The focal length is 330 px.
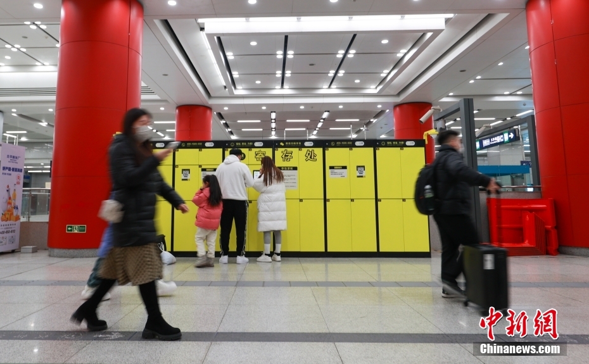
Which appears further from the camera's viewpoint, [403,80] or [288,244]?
[403,80]

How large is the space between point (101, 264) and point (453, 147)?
3.13m

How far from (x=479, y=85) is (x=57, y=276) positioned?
1590cm

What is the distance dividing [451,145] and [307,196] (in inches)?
134

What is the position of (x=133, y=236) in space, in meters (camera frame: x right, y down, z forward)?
(-1.03, 0.35, 2.12)

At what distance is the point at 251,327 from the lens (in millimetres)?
2473

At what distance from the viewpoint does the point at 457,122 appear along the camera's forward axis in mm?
21016

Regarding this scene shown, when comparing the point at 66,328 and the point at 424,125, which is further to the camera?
the point at 424,125

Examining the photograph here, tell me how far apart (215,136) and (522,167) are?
1784 cm

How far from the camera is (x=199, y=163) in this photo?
249 inches

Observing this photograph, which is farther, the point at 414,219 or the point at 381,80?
the point at 381,80

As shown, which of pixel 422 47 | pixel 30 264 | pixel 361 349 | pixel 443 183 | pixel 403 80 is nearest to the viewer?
pixel 361 349

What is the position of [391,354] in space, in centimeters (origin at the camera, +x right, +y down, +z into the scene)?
(59, 105, 202)

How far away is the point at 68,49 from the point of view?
6.46 m

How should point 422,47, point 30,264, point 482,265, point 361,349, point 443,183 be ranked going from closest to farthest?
point 361,349, point 482,265, point 443,183, point 30,264, point 422,47

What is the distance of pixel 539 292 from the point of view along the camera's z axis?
3.47 m

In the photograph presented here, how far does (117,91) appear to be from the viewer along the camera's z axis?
6594 mm

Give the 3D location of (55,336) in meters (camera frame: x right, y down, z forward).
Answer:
(-1.65, 1.07, 2.29)

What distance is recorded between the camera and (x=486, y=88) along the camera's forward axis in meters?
14.9

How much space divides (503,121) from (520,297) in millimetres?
20789

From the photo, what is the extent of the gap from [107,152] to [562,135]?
27.0 feet

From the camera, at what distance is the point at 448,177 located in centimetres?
308

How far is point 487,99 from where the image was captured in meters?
16.0
